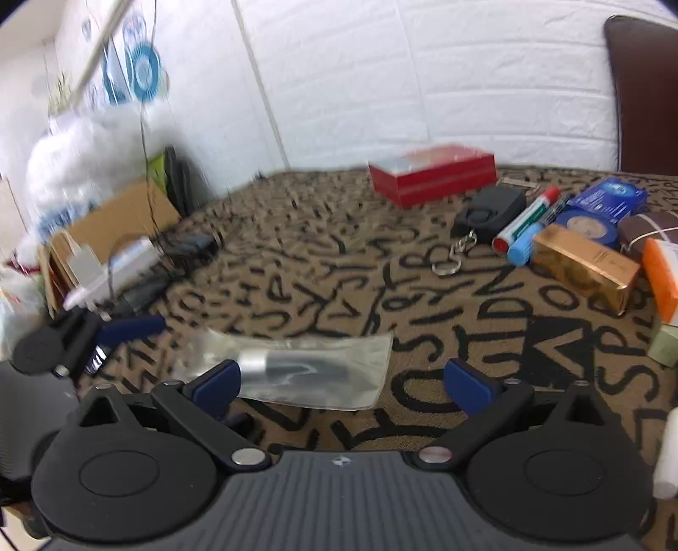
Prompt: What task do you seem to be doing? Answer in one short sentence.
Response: I seem to be reaching for the clear plastic pouch on the table.

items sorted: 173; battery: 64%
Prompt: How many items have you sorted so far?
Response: 173 items

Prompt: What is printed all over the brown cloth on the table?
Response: Black letters

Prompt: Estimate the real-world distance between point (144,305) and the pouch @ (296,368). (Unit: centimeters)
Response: About 22.1cm

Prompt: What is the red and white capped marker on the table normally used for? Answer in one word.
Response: Writing

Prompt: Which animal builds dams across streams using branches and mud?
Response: The beaver

